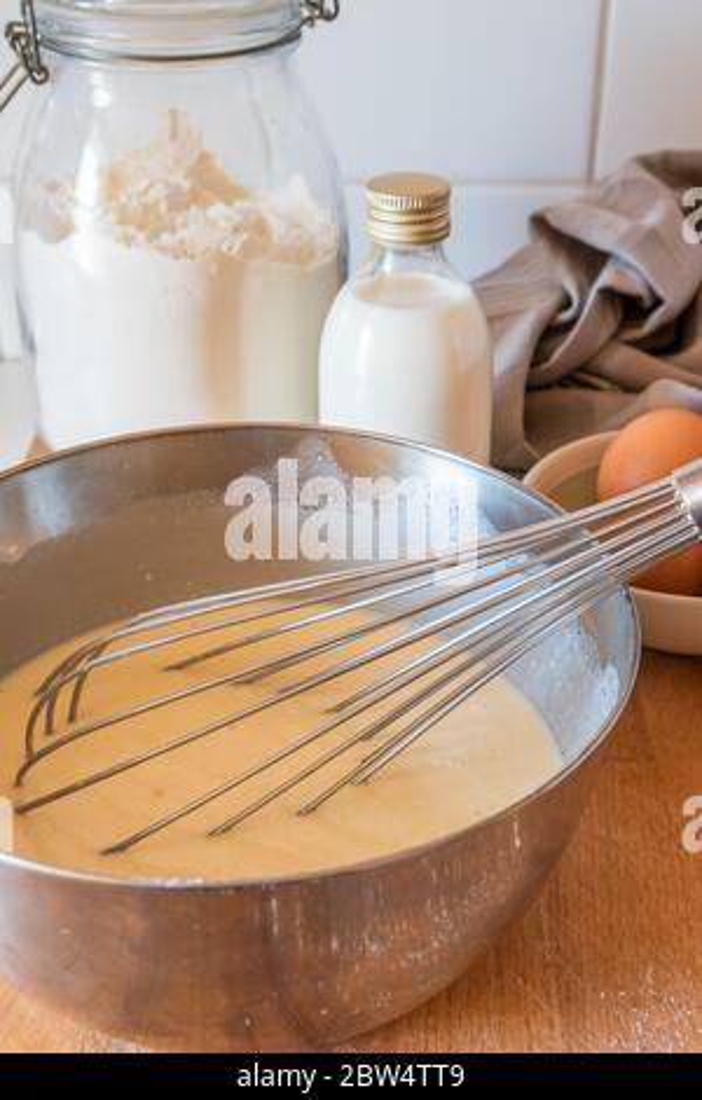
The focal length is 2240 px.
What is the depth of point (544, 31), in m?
0.94
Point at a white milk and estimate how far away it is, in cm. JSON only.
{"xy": [410, 361], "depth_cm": 82.9}
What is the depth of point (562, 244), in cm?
94.6
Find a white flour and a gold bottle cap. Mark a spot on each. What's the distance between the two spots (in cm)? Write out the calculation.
White flour: pixel (176, 296), depth ~ 84.3 cm
Gold bottle cap: pixel (408, 209), depth ~ 80.1 cm
Offset in the image plane ~ 9.0 cm
Depth offset = 84.3 - 80.1 = 4.2 cm
Straight-line distance = sqrt(offset in the image plane**2 + depth offset**2) = sqrt(9.0**2 + 4.2**2) = 9.9 cm
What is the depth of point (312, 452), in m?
0.81
